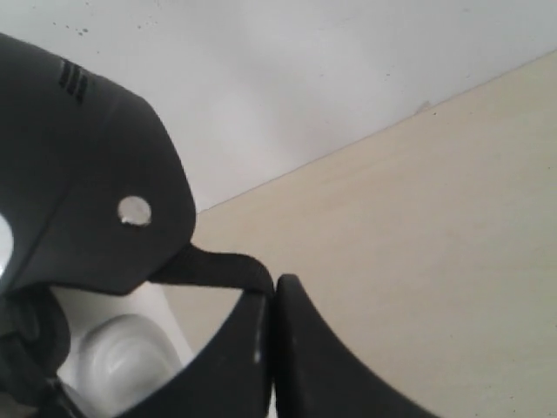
Depth estimate for the surface at <530, 299>, please. Measure in centimeters. -> Estimated at 31 cm.
Quick one: depth of the surface at <455, 120>, in centimeters? -> Estimated at 48 cm.
The surface at <322, 231> from the surface at <530, 299>, distance, in centimeters? -> 24 cm or so.
